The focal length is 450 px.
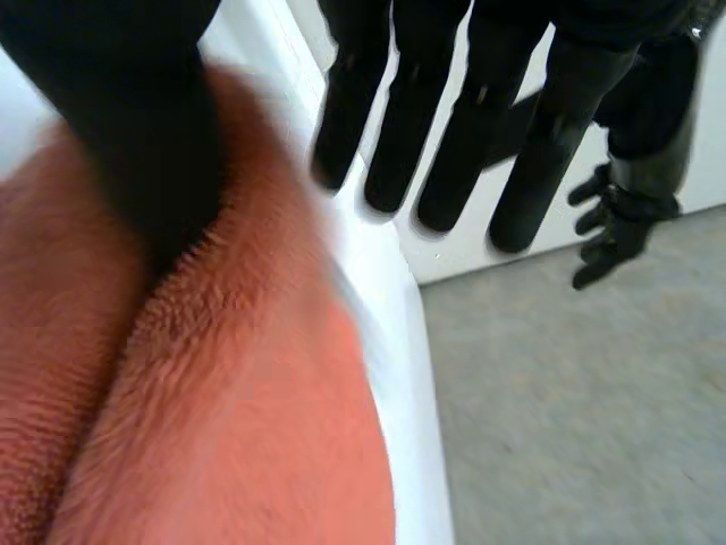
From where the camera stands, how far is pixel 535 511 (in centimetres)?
61.4

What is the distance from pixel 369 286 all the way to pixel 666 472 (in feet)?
1.54

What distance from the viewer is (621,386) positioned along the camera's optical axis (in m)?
0.68

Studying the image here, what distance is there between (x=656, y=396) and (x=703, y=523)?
0.16 metres

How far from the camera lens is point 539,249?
2.912ft

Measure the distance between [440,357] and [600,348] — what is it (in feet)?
0.87

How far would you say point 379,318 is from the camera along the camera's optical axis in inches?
21.50

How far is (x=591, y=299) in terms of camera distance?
0.79 metres

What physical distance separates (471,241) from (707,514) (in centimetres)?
51.7

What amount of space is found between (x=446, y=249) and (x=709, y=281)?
0.43m

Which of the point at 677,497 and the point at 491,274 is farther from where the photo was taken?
the point at 491,274

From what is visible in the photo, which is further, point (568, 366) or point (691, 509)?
point (568, 366)

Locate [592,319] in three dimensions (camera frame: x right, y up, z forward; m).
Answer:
(0.401, -0.087, 0.763)

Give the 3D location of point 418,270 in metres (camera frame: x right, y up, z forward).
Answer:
(0.119, -0.004, 0.902)

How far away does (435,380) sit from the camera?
799mm

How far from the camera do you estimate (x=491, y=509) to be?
636 mm

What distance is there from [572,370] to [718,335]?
21.5 cm

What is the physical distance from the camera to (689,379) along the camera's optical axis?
25.39 inches

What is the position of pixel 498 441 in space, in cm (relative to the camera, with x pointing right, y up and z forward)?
(21.7, -26.8, 69.3)

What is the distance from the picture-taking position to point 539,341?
0.78 meters
